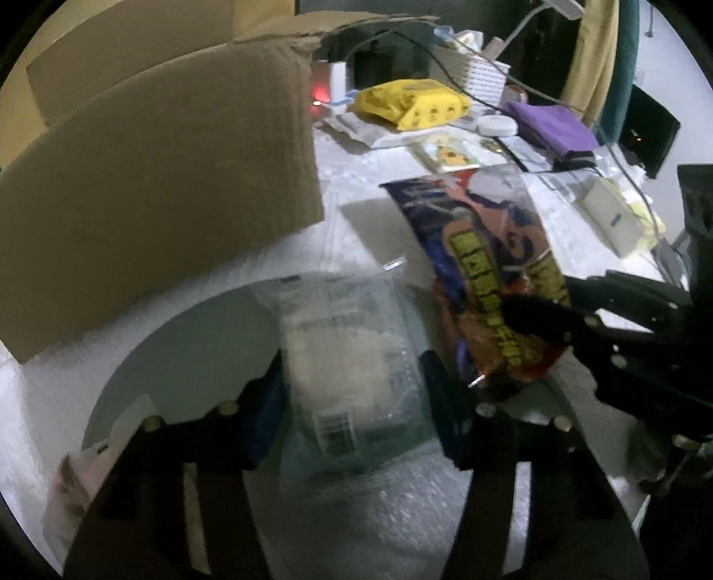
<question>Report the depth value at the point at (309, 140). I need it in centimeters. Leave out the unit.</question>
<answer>13.0</answer>
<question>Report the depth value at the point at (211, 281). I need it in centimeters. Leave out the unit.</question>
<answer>15.6</answer>
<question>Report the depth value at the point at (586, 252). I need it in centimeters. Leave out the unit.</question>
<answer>19.2</answer>
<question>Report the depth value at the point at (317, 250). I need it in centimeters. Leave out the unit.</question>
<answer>17.6</answer>
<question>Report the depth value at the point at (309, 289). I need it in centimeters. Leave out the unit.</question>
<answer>11.8</answer>
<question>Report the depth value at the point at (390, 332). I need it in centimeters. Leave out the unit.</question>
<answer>10.8</answer>
